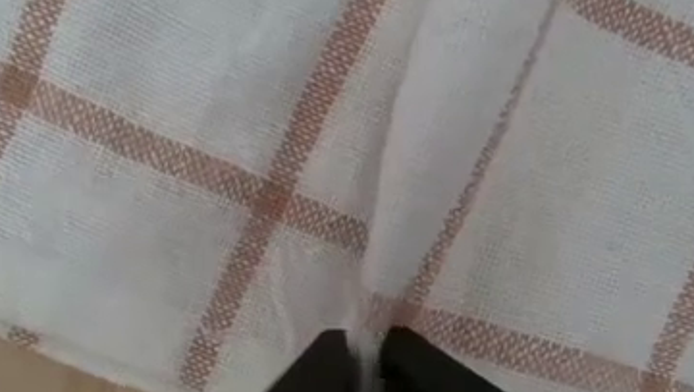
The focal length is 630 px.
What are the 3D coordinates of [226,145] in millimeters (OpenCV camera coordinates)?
(-24, -10, 123)

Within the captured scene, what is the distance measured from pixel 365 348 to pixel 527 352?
0.04 meters

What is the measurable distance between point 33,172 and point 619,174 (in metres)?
0.12

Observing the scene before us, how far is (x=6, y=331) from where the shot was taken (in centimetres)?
12.4

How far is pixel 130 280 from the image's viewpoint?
0.12m

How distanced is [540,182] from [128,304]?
0.09m

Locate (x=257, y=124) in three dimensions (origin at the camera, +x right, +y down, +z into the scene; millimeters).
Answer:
(-18, -14, 123)

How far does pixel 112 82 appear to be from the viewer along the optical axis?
120 millimetres

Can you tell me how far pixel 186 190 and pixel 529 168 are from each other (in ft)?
0.23

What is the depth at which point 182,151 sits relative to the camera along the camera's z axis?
4.81 inches

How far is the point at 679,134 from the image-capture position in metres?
0.13

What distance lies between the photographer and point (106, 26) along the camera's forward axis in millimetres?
119

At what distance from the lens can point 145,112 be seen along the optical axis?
0.397 ft

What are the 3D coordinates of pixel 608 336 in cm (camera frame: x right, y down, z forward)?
(5.4, 2.9, 13.0)

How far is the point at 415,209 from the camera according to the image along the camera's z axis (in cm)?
11.7

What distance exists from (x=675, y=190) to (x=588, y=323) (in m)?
0.03

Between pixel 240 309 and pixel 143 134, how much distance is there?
0.130 feet

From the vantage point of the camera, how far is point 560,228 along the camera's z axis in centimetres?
12.8
